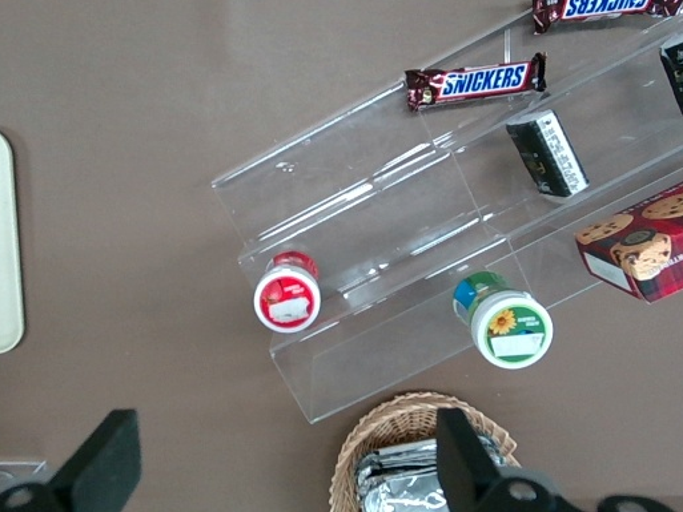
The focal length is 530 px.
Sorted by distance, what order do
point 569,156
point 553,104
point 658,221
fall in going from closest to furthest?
1. point 658,221
2. point 569,156
3. point 553,104

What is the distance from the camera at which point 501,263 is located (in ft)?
1.611

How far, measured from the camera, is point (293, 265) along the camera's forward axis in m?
0.435

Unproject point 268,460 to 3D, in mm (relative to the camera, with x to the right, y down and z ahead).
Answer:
(-88, 244, 641)

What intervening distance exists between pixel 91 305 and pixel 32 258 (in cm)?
8.1

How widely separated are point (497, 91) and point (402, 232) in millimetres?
176

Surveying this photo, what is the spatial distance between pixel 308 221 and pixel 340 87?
0.486 ft

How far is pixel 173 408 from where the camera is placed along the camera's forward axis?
62.4cm

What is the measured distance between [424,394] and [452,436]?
51.5 cm

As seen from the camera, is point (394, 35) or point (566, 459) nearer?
point (394, 35)

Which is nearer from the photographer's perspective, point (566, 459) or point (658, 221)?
point (658, 221)

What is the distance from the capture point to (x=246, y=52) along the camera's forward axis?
545 mm

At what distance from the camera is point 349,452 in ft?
1.998

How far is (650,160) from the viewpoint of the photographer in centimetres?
56.8

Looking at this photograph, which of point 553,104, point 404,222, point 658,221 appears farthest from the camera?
point 404,222

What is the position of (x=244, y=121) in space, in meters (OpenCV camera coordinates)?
(-0.104, -0.145, 0.559)

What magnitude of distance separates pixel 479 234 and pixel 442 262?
0.170 feet

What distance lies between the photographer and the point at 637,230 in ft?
1.274

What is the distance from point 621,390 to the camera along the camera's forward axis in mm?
637

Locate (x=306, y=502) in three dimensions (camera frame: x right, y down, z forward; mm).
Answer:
(-42, 297, 653)

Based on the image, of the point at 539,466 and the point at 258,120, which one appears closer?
the point at 258,120

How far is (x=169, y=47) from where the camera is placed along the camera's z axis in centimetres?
54.1

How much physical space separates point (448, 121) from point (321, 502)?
471 mm
